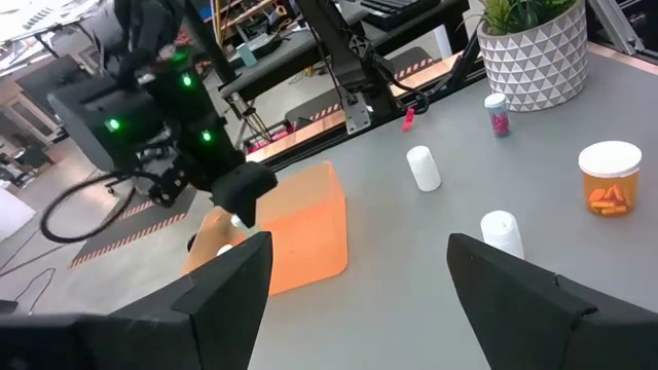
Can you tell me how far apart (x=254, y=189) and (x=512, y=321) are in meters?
0.277

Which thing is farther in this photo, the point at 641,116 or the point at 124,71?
the point at 641,116

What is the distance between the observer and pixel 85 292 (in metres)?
2.537

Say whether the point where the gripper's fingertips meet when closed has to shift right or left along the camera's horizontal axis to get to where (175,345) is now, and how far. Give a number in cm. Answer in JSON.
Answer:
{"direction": "left", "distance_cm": 3.5}

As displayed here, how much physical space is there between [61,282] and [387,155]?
346.7 cm

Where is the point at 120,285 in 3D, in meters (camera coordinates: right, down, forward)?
(-1.531, 0.703, 2.393)

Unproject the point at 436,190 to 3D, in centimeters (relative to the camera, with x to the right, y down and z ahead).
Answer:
(14.7, 0.3, 46.7)

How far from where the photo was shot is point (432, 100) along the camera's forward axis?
632 mm

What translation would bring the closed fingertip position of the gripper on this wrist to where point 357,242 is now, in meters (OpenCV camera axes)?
(0.025, 0.056, 0.357)

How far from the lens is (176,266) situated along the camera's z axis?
7.344 ft

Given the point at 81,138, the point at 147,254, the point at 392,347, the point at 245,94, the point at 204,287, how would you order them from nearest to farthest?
the point at 204,287, the point at 81,138, the point at 392,347, the point at 245,94, the point at 147,254

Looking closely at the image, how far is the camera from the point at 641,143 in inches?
14.72

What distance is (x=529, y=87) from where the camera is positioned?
47.0 cm

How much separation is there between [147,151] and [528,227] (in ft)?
1.305

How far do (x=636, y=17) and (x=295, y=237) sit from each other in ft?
2.229

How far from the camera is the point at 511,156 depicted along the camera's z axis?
44.7cm

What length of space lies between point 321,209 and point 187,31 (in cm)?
63.5

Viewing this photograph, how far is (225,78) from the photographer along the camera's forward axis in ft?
3.106

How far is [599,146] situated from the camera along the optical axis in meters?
0.318

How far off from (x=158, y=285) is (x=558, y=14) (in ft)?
7.917

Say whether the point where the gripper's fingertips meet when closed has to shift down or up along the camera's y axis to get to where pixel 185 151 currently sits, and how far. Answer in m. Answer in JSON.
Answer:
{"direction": "up", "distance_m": 0.055}

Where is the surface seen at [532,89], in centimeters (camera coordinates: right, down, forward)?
(28.5, -14.0, 47.0)

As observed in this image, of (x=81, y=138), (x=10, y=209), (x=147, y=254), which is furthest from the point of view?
(x=10, y=209)

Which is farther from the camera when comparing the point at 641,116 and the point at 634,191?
the point at 641,116

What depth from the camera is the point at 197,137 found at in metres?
0.326

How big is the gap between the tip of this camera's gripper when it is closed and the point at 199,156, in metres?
0.267
